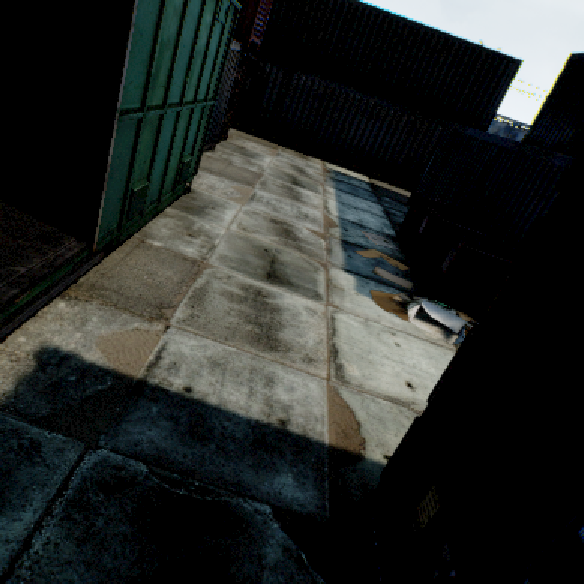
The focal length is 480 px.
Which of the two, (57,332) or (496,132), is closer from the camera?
(57,332)

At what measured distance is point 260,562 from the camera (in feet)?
9.96

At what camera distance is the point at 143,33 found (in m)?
4.94

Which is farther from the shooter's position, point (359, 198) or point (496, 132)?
point (496, 132)

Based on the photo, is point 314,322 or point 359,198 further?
point 359,198

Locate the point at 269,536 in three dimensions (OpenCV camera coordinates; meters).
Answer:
(-0.16, 1.71, 3.24)

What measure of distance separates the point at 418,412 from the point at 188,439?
9.23 ft

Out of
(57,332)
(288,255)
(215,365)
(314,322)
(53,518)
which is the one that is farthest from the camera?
(288,255)

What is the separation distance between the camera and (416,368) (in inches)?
254

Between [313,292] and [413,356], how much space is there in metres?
1.81

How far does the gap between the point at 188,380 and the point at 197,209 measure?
5471mm

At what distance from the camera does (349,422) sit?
15.8 feet

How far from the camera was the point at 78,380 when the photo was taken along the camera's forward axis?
391cm

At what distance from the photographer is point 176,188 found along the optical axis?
8.74 meters

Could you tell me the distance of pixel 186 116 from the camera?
785 centimetres

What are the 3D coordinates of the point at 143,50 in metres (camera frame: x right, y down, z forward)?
(-1.57, -2.51, 5.08)

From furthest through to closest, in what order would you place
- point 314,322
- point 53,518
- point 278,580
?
1. point 314,322
2. point 278,580
3. point 53,518

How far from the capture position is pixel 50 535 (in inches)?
105

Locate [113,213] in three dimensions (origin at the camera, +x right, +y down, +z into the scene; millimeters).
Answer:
(-2188, -941, 5758)

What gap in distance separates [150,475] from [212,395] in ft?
3.81

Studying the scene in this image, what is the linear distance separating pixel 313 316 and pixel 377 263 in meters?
3.85

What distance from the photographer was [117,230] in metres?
6.09

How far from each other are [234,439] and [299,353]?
1.87 m
